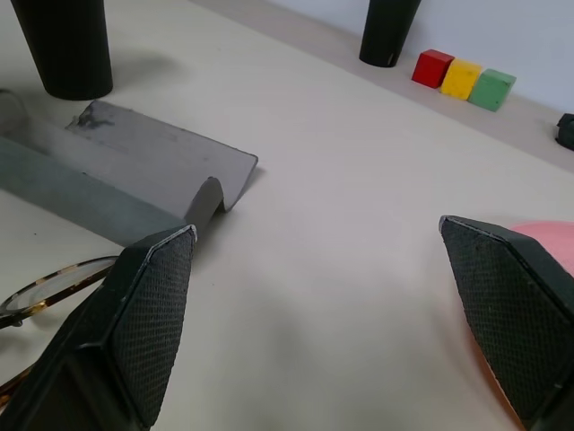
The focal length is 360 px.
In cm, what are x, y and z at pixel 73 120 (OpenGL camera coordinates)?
(-18.2, 8.1, -30.4)

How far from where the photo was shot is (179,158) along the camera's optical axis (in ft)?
0.907

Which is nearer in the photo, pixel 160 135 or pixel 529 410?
pixel 529 410

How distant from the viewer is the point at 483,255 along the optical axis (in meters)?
0.081

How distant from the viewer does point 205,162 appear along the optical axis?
277mm

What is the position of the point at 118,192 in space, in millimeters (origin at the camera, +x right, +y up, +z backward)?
(-96, 13, -205)

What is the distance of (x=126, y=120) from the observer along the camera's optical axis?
0.981ft

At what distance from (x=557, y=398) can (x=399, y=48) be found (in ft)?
1.986

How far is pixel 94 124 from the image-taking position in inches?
11.68

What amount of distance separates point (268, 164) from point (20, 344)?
209mm

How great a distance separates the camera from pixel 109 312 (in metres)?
0.059

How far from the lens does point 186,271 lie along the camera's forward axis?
0.094m

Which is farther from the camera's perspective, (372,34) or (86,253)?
(372,34)

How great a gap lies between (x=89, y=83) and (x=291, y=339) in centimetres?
32.2

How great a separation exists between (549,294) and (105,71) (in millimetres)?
407

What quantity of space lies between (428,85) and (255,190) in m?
0.392

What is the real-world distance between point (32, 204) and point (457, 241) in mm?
258

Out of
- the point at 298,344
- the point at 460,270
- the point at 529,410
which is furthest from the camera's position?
the point at 298,344

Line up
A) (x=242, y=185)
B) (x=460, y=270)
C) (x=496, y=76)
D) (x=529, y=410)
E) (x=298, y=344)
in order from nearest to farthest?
(x=529, y=410), (x=460, y=270), (x=298, y=344), (x=242, y=185), (x=496, y=76)

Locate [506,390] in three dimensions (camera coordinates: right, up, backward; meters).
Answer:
(0.045, -0.036, -0.072)

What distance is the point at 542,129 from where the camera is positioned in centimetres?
47.2

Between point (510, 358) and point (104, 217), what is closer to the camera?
point (510, 358)

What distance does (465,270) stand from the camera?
0.292ft
